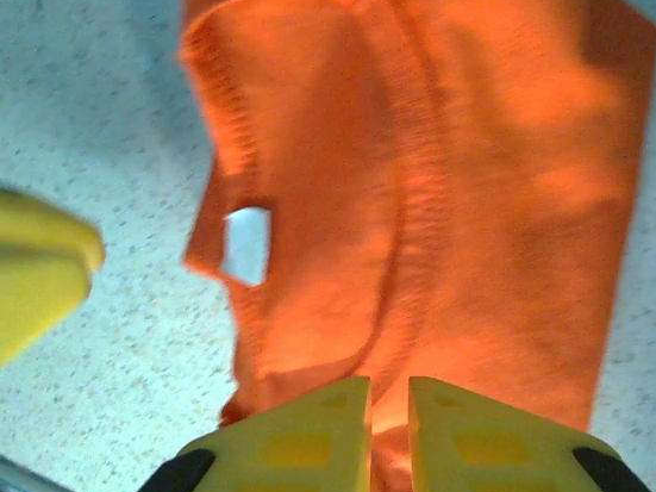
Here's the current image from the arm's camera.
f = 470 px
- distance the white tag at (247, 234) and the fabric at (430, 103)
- 75 millimeters.
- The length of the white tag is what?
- 26 millimeters.
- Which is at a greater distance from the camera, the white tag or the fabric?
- The white tag.
